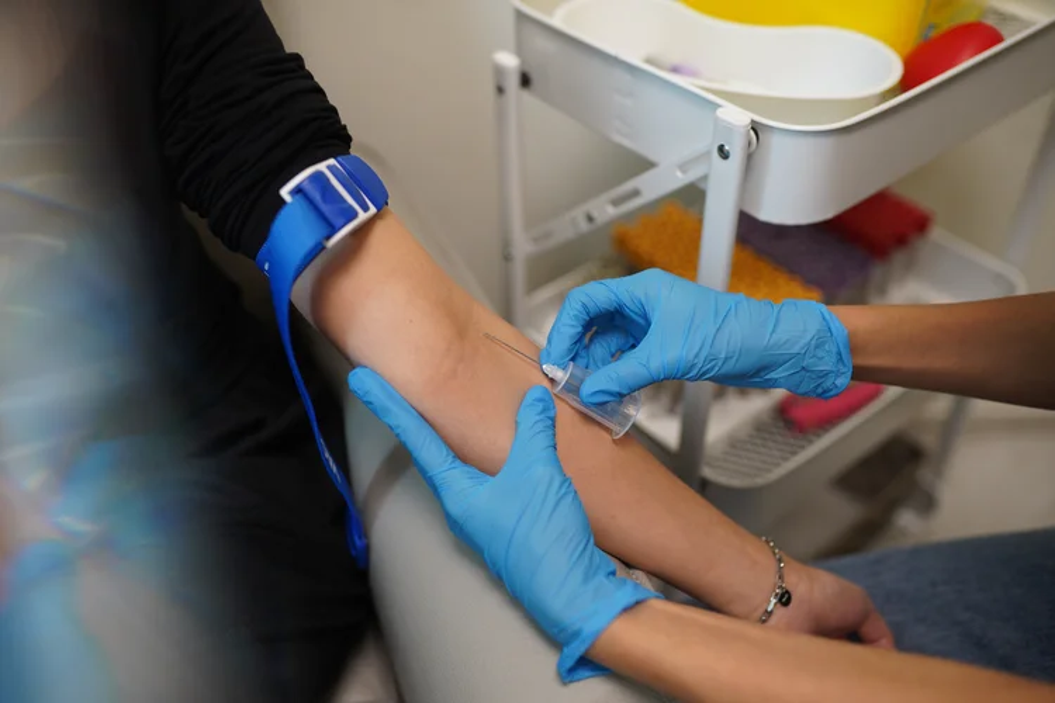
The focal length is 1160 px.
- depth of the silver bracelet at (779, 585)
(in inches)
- Roughly 28.8 inches
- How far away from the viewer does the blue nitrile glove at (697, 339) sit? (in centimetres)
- Roughly 70.8 centimetres
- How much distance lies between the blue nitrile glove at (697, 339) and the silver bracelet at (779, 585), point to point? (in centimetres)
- Roughly 16.6 centimetres
